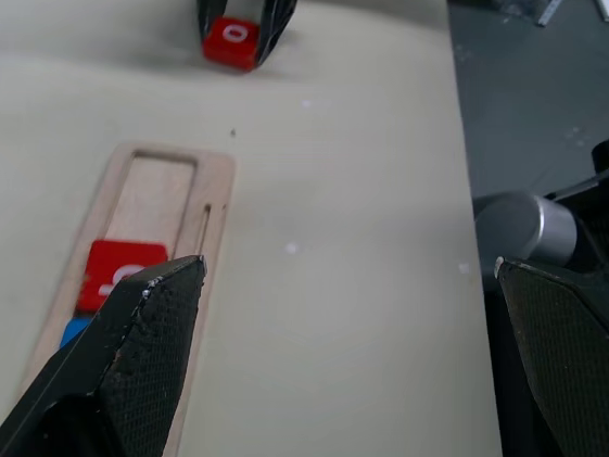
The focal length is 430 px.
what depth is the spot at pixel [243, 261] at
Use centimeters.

Approximately 20 centimeters

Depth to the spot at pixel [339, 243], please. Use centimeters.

Approximately 20 centimeters

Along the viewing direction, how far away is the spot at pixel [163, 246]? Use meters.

Approximately 0.19 meters

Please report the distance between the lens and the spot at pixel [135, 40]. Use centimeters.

Approximately 26 centimeters

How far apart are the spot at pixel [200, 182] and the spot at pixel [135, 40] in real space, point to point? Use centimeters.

Approximately 12 centimeters

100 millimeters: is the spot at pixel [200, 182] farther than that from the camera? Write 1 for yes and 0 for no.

1

